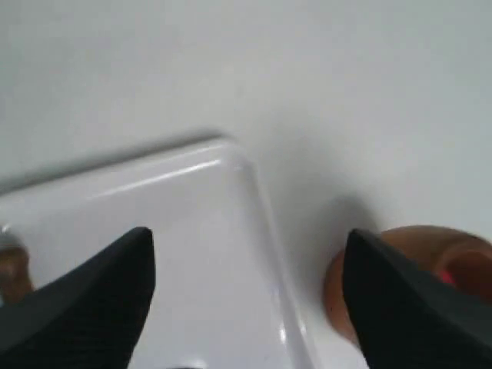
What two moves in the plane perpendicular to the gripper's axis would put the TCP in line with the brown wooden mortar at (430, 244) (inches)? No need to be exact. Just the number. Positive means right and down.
(5, 2)
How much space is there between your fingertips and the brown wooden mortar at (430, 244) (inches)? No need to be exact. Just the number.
6
